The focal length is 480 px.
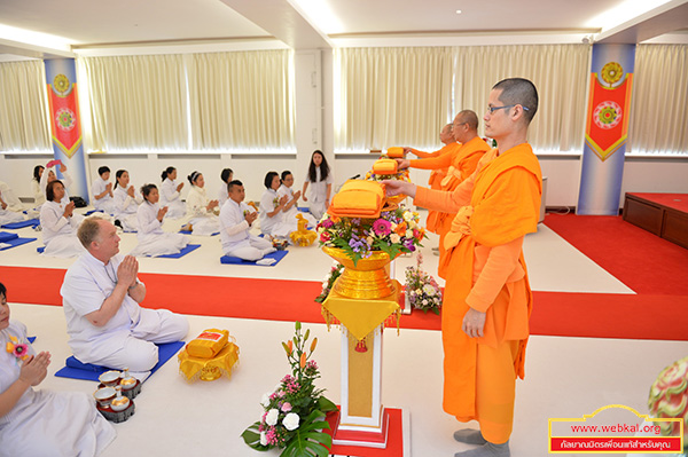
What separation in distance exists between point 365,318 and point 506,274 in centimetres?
67

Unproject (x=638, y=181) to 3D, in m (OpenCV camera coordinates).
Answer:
(5.61, -0.90, 9.09)

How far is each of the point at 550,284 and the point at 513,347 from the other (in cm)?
323

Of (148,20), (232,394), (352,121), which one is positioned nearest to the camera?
(232,394)

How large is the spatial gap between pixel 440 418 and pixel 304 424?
2.78 feet

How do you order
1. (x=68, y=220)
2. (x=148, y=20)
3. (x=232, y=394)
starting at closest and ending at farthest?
1. (x=232, y=394)
2. (x=68, y=220)
3. (x=148, y=20)

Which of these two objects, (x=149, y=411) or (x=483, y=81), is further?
(x=483, y=81)

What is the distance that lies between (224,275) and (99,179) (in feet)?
16.6

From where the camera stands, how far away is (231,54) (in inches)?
389

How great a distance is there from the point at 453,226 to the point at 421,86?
7.58 metres

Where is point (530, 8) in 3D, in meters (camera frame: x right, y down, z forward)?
(2.80, -3.31, 7.18)

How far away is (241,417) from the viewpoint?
2.80 meters

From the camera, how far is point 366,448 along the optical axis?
2432 millimetres

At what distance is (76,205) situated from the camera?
1014cm

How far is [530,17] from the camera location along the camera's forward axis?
7777 millimetres

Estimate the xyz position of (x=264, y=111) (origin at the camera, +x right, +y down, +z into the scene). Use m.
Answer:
(-1.67, -2.45, 9.98)

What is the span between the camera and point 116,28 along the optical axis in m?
8.66

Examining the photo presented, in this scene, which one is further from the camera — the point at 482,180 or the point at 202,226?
the point at 202,226

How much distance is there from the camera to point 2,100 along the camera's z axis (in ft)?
36.8

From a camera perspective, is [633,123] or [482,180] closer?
[482,180]

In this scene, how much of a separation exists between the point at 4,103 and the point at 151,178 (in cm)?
416

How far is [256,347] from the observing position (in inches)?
144

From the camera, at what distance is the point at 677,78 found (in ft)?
28.5
